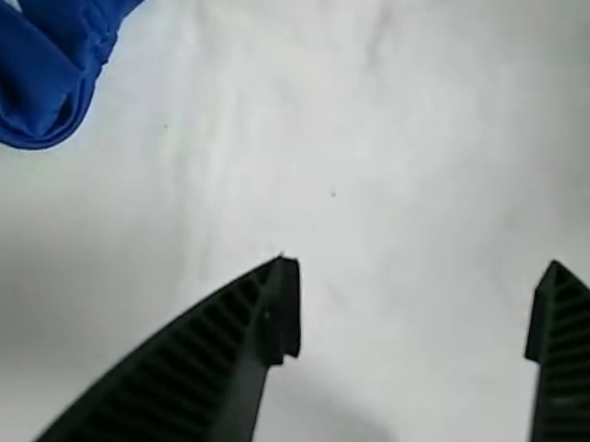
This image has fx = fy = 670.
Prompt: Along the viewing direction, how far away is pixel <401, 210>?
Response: 21 centimetres.

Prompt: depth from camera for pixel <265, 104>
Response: 20 centimetres.

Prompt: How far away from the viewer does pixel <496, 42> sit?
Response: 18 centimetres.

